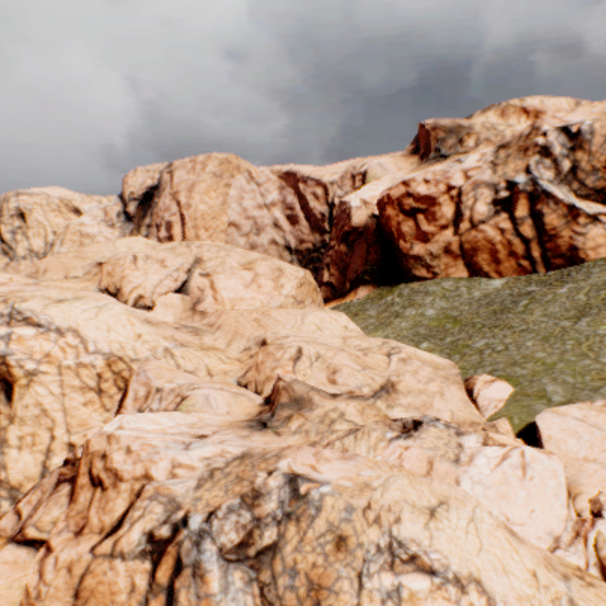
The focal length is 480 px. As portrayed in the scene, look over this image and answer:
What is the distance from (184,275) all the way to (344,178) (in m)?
35.6

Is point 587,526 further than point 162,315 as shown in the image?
No

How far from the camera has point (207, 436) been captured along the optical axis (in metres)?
21.7

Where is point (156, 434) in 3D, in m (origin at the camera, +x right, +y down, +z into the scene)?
(-5.11, 4.69, 16.97)

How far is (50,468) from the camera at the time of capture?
2710 centimetres

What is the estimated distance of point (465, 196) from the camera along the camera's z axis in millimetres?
48938

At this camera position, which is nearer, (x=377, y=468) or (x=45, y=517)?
(x=377, y=468)

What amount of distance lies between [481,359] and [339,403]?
39.8 ft

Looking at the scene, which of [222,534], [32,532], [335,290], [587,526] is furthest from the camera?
[335,290]

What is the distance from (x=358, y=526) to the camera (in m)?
11.6

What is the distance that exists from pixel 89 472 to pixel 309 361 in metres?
14.7

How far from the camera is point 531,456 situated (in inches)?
659

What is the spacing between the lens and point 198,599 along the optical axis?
11.3 metres

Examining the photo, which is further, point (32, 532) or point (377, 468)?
point (32, 532)

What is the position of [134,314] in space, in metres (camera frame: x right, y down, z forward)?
(-11.36, 0.93, 34.03)

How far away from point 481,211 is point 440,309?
11.2m

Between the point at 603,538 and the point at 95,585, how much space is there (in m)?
16.1

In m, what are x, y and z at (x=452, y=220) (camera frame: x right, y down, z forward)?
(15.58, -8.29, 49.72)

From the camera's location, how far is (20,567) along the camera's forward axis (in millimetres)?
17332

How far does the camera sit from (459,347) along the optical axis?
34788 millimetres

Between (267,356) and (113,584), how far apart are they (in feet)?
57.2

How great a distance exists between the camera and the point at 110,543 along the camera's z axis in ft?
45.0

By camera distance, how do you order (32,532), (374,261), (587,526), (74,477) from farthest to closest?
1. (374,261)
2. (74,477)
3. (32,532)
4. (587,526)
